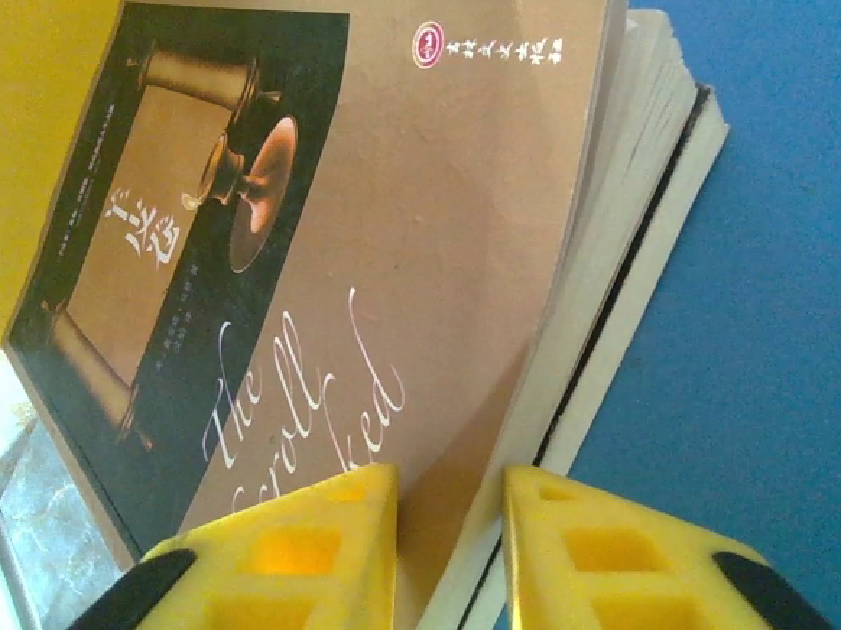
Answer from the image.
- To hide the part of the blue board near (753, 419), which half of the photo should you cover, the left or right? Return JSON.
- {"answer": "right"}
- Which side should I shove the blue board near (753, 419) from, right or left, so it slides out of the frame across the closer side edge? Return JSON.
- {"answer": "left"}
